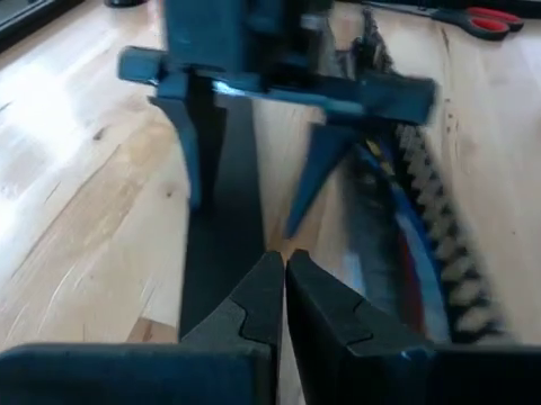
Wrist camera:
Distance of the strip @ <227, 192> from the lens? 10.3 inches
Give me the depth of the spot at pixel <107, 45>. 16.8 inches
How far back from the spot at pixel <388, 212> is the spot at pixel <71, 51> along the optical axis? 6.6 inches
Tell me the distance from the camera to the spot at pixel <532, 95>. 14.5 inches
